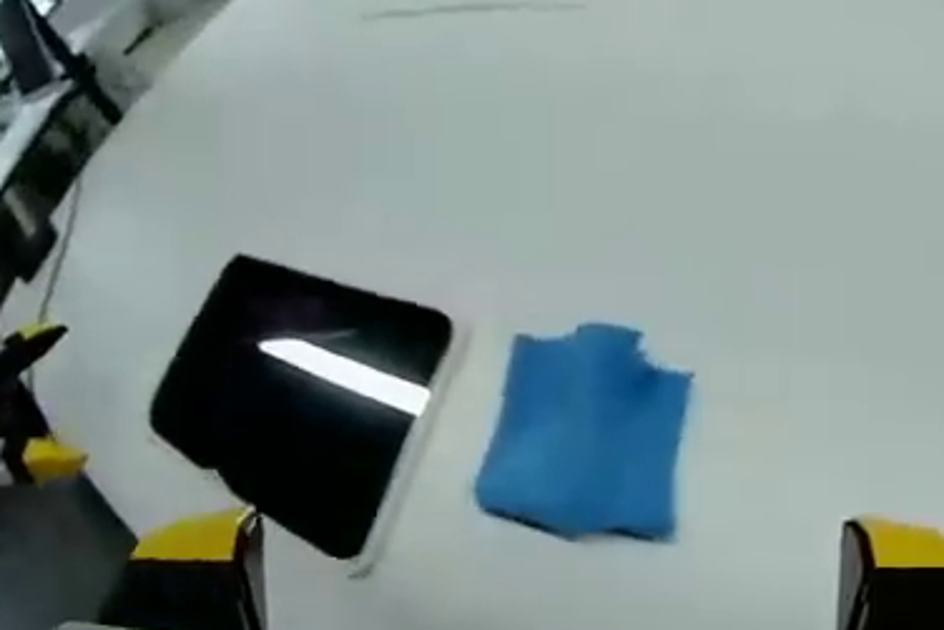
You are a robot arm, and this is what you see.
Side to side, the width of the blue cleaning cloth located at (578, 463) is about 9.1 cm.
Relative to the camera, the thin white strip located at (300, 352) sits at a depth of 32.2 cm.
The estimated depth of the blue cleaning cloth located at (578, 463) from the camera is 23.2 cm.
